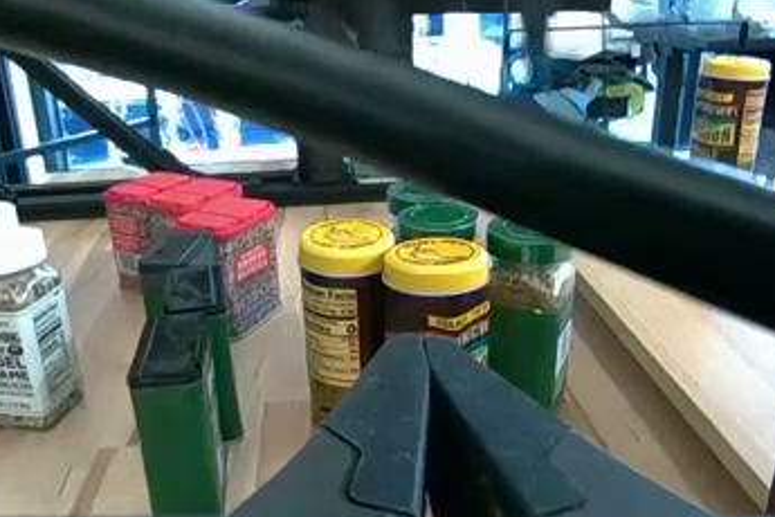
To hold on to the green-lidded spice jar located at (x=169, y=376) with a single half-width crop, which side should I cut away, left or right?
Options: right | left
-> right
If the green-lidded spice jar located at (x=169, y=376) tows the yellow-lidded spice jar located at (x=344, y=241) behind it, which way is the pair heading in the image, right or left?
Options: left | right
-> left
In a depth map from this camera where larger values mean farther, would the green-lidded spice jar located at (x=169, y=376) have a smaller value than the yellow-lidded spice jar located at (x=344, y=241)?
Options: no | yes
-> yes
